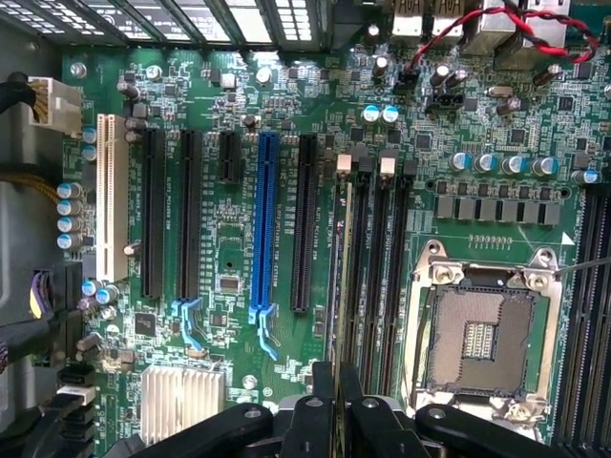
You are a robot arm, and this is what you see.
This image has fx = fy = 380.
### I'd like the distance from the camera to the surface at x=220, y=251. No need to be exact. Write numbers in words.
twenty centimetres

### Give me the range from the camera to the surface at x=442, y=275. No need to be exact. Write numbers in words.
nineteen centimetres

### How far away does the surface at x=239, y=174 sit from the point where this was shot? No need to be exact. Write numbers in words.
twenty centimetres

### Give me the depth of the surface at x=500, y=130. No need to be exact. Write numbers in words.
nineteen centimetres

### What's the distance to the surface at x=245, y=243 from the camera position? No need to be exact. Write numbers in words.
twenty centimetres

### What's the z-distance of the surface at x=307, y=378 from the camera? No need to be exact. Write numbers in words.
twenty-one centimetres

